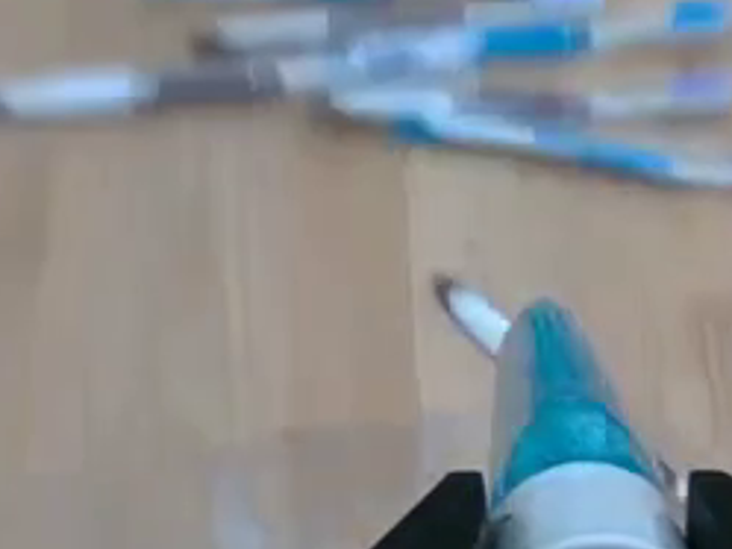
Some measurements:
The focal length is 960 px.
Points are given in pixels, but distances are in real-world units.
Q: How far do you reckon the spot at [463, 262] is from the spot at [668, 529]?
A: ~11.4 in
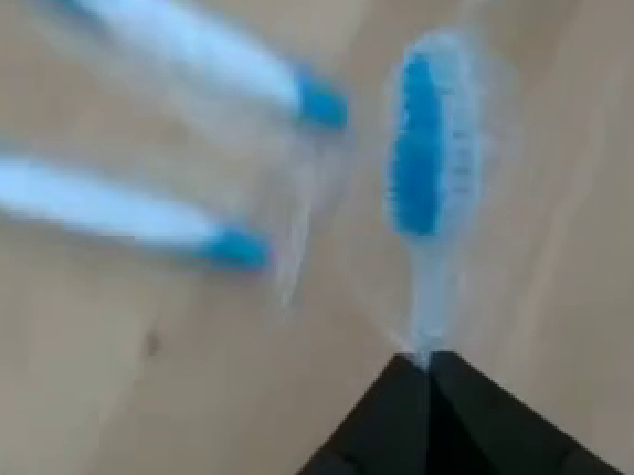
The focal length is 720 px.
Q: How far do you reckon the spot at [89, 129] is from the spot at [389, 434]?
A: ~4.7 in
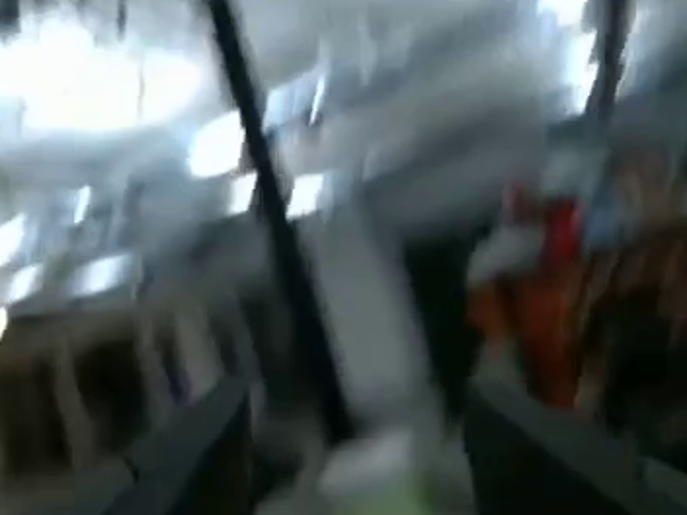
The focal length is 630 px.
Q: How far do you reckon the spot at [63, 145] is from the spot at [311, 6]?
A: ~66.2 in
